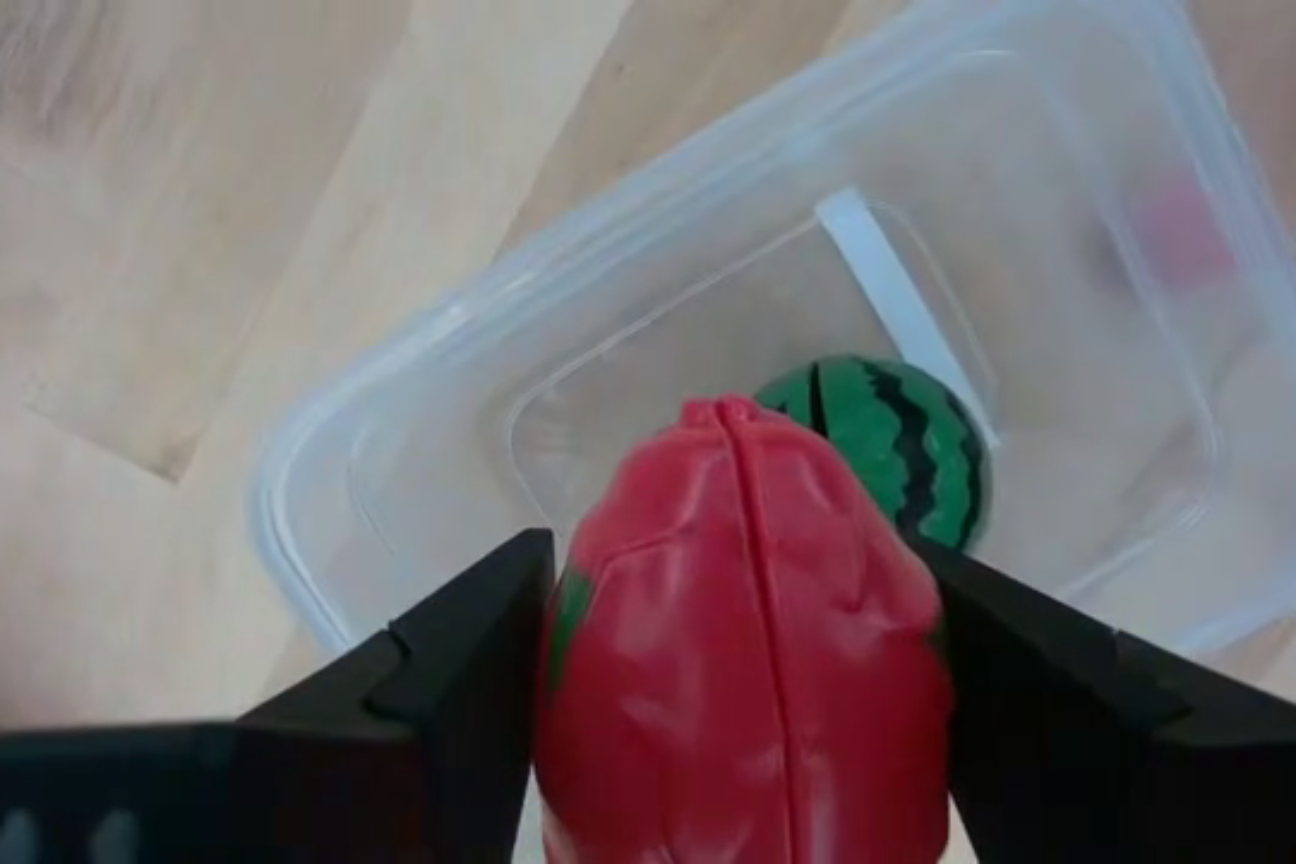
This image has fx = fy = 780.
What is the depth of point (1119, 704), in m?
0.061
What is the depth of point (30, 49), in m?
0.192
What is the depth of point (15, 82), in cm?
19.3
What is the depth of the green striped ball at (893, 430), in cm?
16.7
